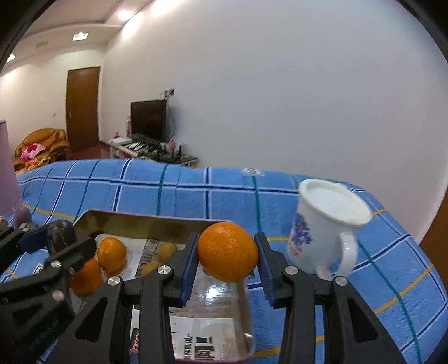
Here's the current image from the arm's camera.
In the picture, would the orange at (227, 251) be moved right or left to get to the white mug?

right

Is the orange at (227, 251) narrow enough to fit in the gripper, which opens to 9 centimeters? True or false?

true

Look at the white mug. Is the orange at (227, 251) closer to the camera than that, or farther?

closer

